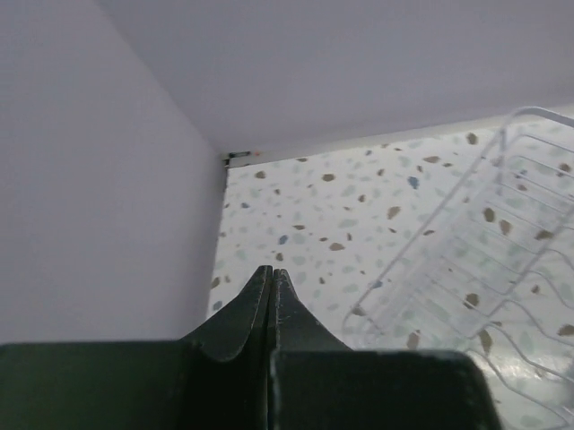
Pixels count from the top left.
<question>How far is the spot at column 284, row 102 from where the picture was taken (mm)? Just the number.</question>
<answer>518</answer>
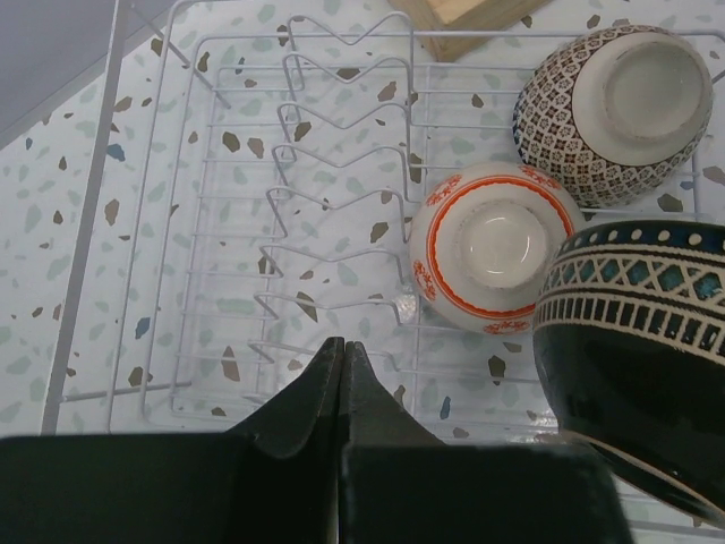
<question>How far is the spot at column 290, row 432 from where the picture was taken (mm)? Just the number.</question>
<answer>75</answer>
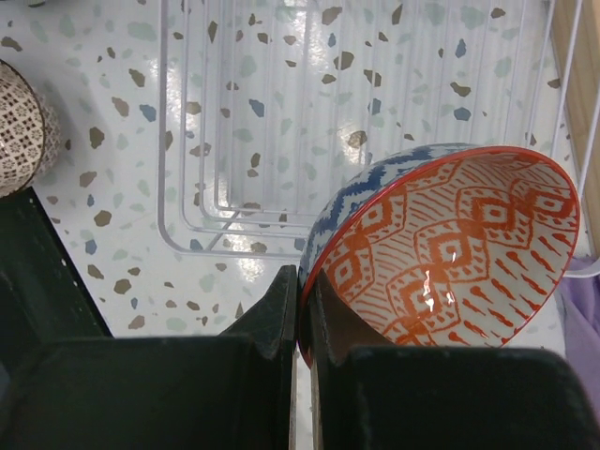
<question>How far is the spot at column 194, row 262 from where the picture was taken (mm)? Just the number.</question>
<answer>367</answer>
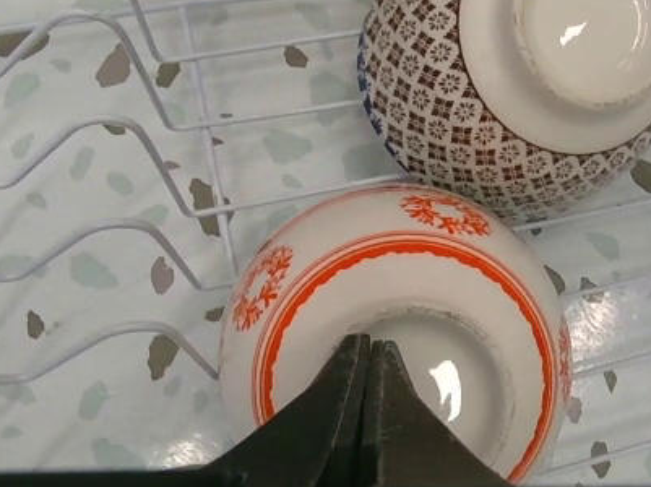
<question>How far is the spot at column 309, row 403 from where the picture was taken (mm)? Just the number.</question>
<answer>103</answer>
